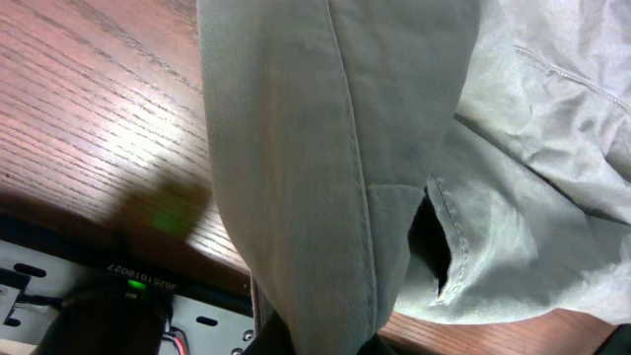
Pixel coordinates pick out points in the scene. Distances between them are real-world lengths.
### Can you measure point column 113, row 145 to point column 104, row 111? Reply in plain English.
About 2.1 cm, straight-line.

### Say which is more distant from the camera: point column 104, row 111 or point column 498, row 154. Reply in plain English.
Point column 498, row 154 is the farther one.

### What is the distance between the camera and point column 261, row 273? Reply in plain English.
It's roughly 9.0 cm from the lens.

### Say the depth of point column 113, row 145. Reply in plain English.
Its depth is about 20.0 cm.

### quick q: point column 235, row 252 under 61 cm from the cam? Yes or no?
yes

### Find the distance between point column 101, row 87 and the camera. Reply in plain English.
That's 18.7 cm.

### Compute the depth of point column 121, row 61 in camera coordinates. Reply in plain English.
It's roughly 18.4 cm from the lens.

### Next, the distance between point column 261, row 273 and point column 101, row 87. Reply in plain English.
Approximately 16.8 cm.

